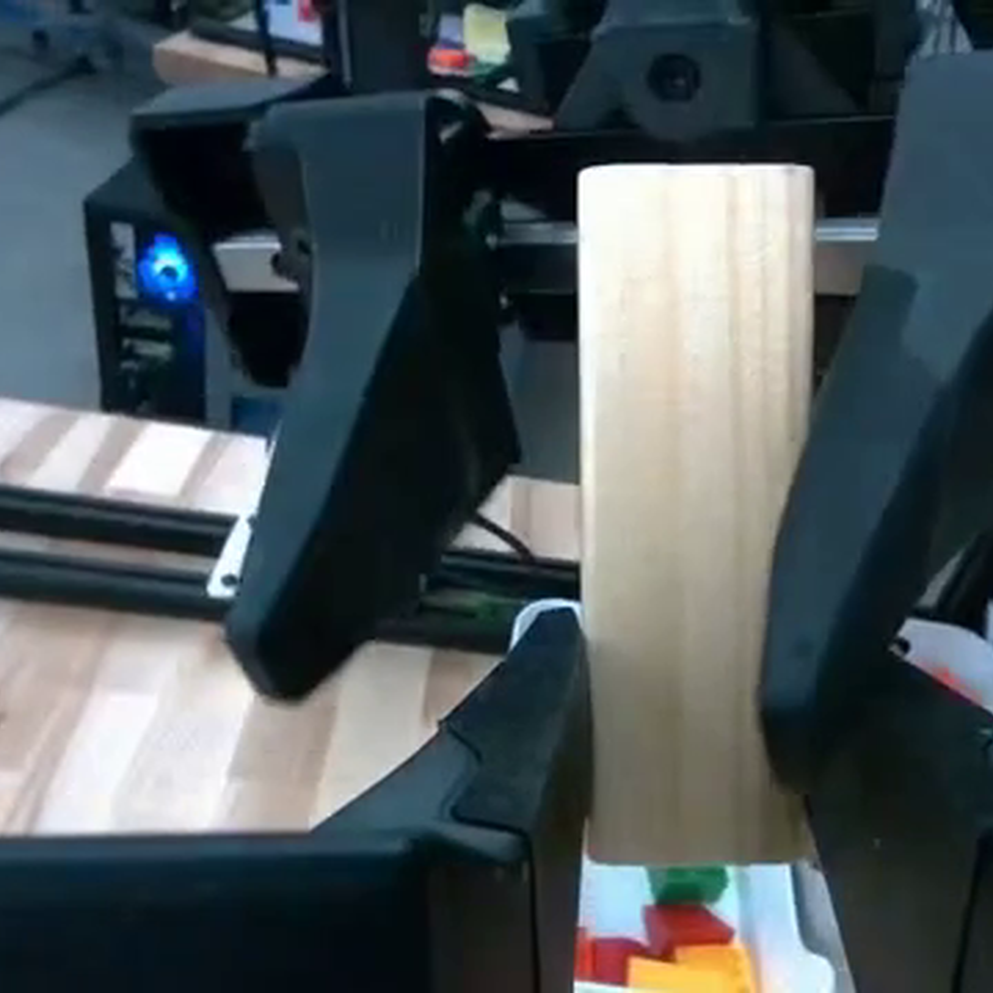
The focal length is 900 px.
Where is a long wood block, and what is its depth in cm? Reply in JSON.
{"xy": [693, 497], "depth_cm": 9.5}
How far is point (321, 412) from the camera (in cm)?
10.1
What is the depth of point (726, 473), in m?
0.095
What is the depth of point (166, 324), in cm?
198.1
